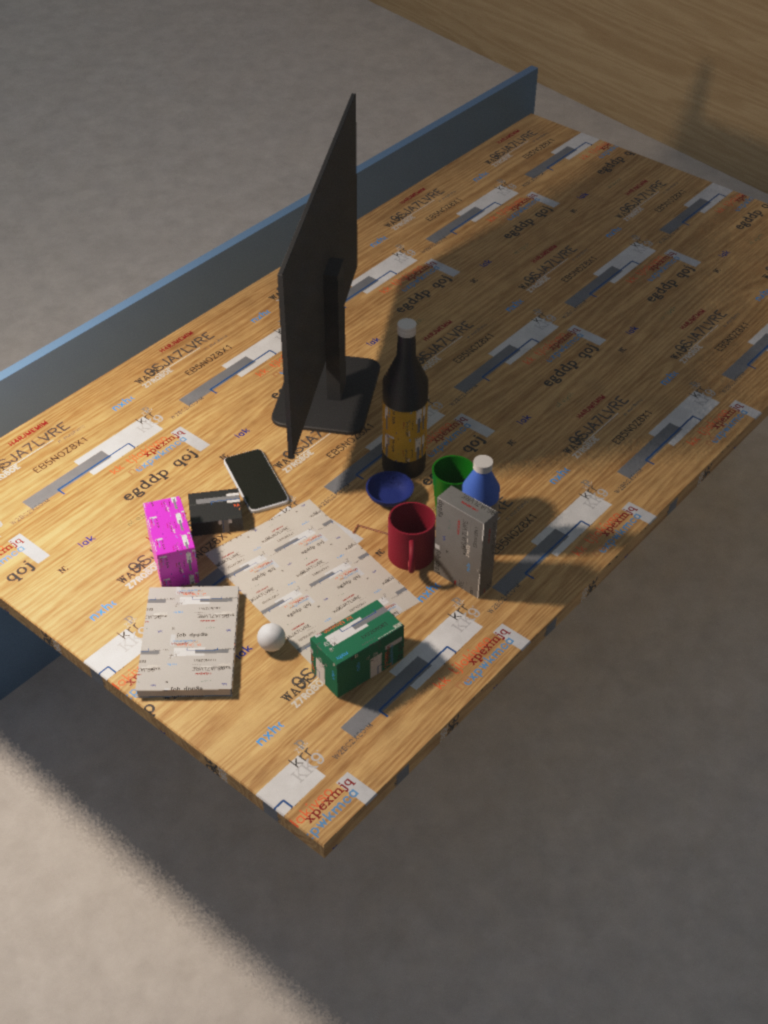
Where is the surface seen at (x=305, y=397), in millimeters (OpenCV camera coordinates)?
(-132, -192, 2198)

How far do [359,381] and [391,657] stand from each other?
26.57 inches

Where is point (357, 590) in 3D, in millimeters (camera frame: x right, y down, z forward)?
(-42, 124, 2072)

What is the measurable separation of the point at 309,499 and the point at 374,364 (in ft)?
1.241

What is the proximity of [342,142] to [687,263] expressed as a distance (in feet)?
2.868

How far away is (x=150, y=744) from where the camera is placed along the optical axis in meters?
2.596

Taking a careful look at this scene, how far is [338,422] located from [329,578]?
0.375 m

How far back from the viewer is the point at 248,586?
207.6cm

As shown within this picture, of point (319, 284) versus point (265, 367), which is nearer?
point (319, 284)

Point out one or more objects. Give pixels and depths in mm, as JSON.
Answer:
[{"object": "box", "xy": [171, 542], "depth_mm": 2033}]

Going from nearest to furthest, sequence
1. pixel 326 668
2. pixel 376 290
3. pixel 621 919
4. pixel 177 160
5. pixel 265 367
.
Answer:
pixel 326 668 → pixel 621 919 → pixel 265 367 → pixel 376 290 → pixel 177 160

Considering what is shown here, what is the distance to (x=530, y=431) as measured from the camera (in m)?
2.354

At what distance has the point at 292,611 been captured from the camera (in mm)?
2039

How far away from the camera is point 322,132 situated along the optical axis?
4.402 meters

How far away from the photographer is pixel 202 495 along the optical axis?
218.4 cm

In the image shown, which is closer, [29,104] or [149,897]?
[149,897]

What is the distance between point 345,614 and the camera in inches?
80.11

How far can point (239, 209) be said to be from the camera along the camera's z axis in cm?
404.6
